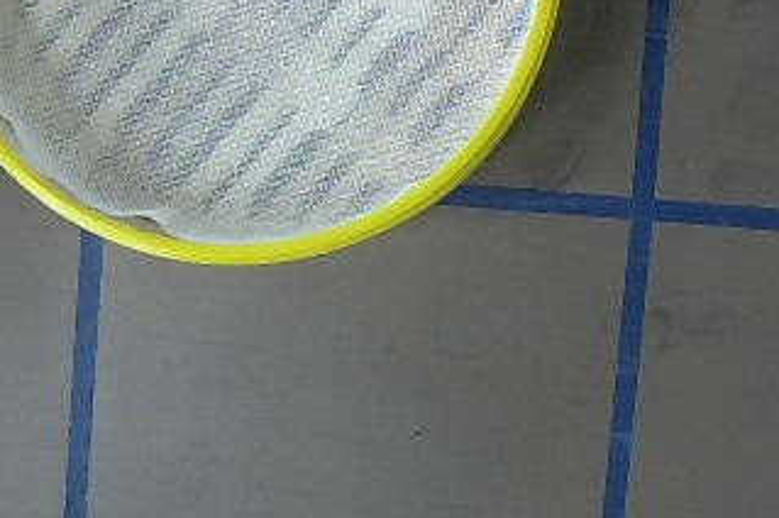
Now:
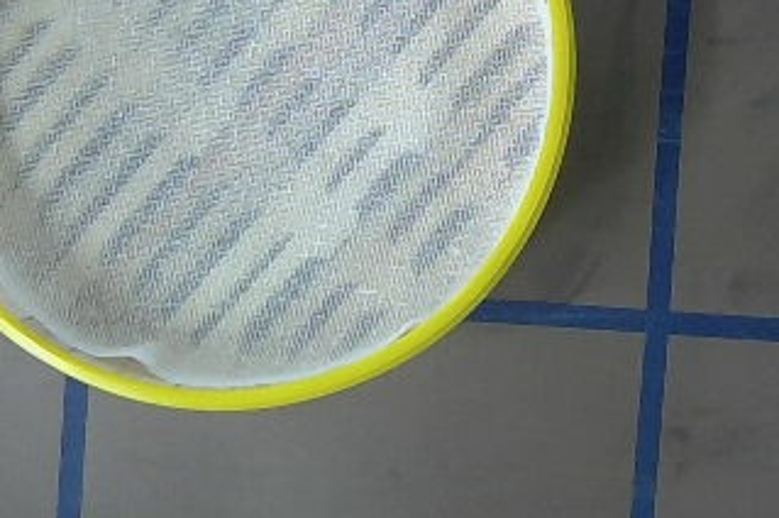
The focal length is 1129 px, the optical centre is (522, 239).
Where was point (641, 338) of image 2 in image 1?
[626, 224]
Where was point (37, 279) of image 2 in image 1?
[58, 145]
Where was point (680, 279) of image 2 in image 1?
[664, 169]
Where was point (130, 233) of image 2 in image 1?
[145, 105]
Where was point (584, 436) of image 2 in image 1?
[572, 316]
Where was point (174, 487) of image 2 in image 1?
[183, 360]
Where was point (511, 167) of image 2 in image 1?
[504, 45]
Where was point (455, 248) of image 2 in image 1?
[451, 121]
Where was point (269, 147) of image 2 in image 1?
[276, 25]
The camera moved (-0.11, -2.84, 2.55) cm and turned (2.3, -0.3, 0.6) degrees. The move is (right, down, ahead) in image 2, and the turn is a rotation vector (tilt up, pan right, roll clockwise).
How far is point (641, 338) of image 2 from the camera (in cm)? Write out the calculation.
Same point in image 1: (626, 224)
Lens distortion: small
With the camera's turn undone = (626, 224) rotated by (-2.3, 0.3, -0.6) degrees = (632, 268)
Disparity in y = 268 - 338 = -70 px
Pixels from centre = 268 - 239 = 29 px
Depth = (focal length · move down - pixels from centre · move ahead) / disparity = (1129 · (-2.84) - 29 · 2.55) / (-70) = (-3206.36 - 73.95) / (-70) = -3280.31 / (-70) = 46.9 cm
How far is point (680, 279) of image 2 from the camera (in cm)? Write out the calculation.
Same point in image 1: (664, 169)
Lens distortion: small
With the camera's turn undone = (664, 169) rotated by (-2.3, 0.3, -0.6) degrees = (669, 213)
Disparity in y = 213 - 279 = -66 px
Pixels from centre = 213 - 239 = -26 px
Depth = (focal length · move down - pixels from centre · move ahead) / disparity = (1129 · (-2.84) - (-26) · 2.55) / (-66) = (-3206.36 - (-66.3)) / (-66) = -3140.06 / (-66) = 47.6 cm
